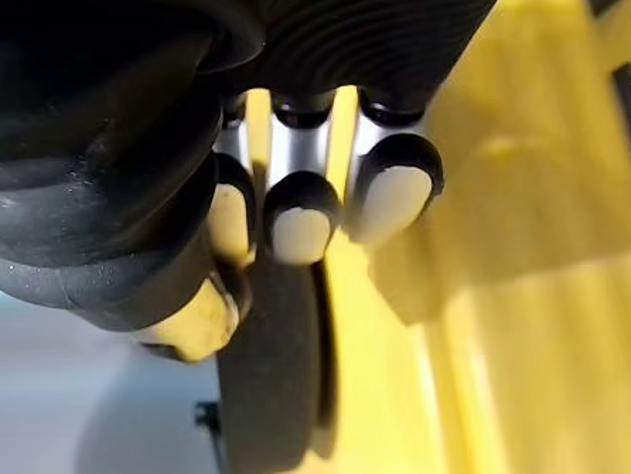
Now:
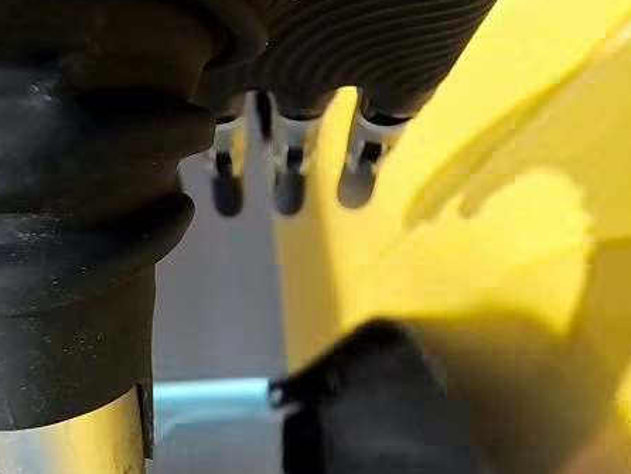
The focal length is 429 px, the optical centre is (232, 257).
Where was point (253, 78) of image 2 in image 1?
on the gripper
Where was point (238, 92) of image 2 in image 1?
on the gripper
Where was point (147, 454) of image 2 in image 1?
on the gripper
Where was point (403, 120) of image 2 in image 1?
on the gripper
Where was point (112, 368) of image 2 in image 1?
on the gripper
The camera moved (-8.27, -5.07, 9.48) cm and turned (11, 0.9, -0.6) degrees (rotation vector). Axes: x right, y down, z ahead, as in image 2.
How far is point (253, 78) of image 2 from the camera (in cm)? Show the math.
In image 1: it moves with the camera, so can't triangulate
Depth by eye ~ 10.0 cm
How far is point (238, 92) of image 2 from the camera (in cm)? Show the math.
In image 1: it moves with the camera, so can't triangulate
Depth by eye ~ 10.7 cm
